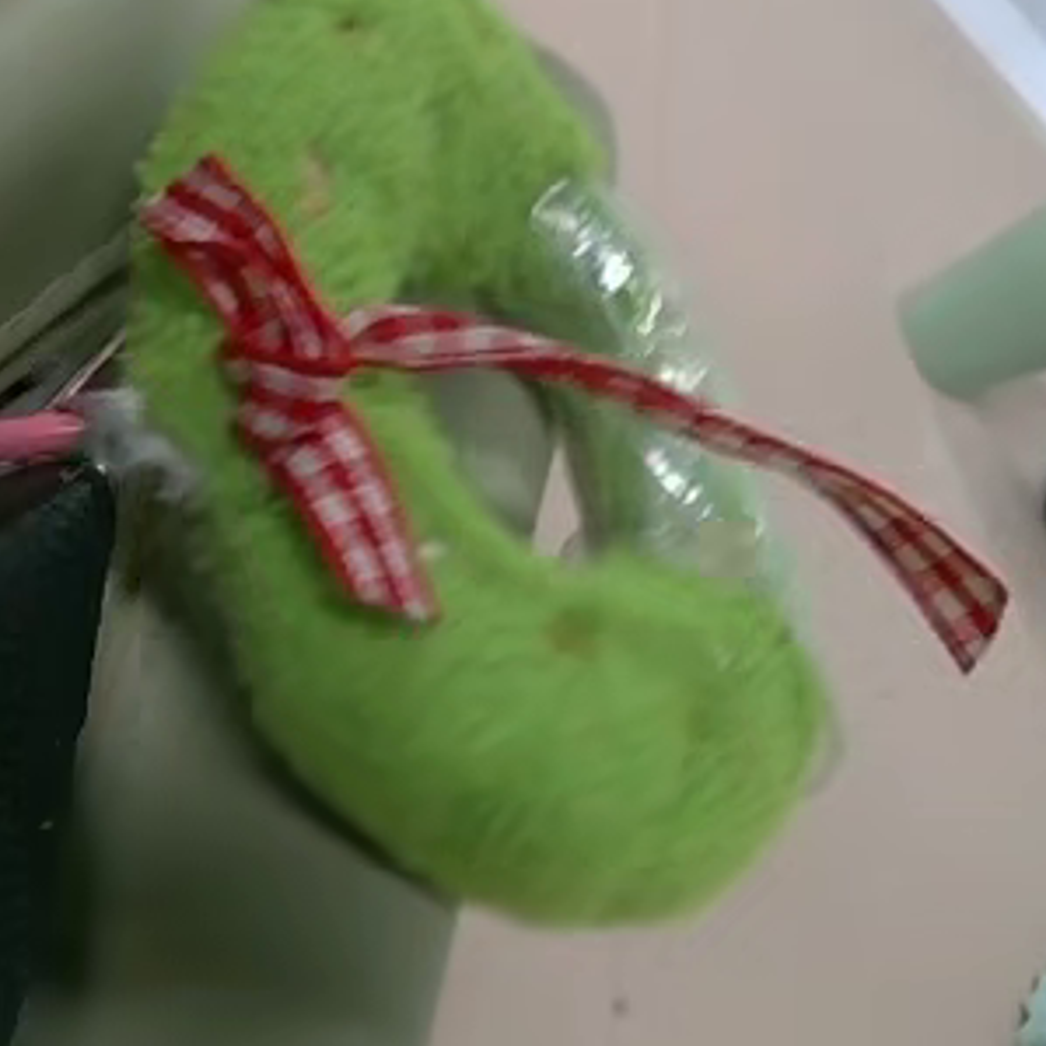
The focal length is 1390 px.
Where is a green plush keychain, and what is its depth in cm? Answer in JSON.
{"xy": [582, 739], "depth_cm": 10.0}
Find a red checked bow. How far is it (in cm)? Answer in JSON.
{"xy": [292, 355], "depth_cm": 10.4}
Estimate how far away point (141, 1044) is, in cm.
9.9
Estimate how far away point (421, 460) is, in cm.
10.7
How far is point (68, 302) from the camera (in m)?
0.12
